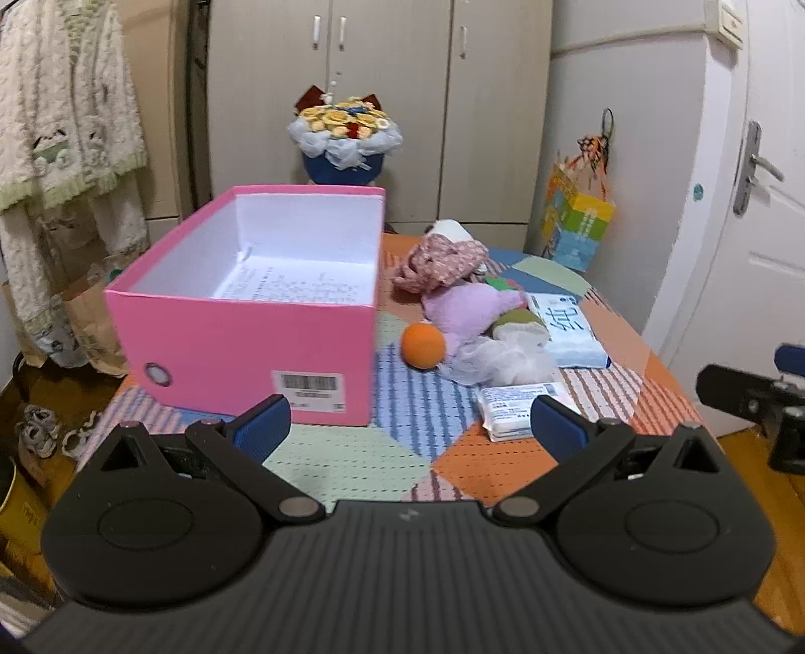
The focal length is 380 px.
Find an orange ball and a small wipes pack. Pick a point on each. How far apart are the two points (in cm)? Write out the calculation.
Orange ball: at (423, 346), depth ~ 32.5 cm
Small wipes pack: at (518, 405), depth ~ 27.7 cm
Difference in the image plane ~ 8.4 cm
Depth difference = 32.5 - 27.7 = 4.8 cm
Distance = sqrt(difference in the image plane**2 + depth difference**2) = sqrt(8.4**2 + 4.8**2) = 9.7 cm
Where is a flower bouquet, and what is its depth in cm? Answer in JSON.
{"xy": [345, 136], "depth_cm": 74.5}
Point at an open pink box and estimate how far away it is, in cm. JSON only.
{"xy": [242, 342], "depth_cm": 22.7}
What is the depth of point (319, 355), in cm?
23.3
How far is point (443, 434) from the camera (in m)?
0.275
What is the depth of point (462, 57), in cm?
91.4
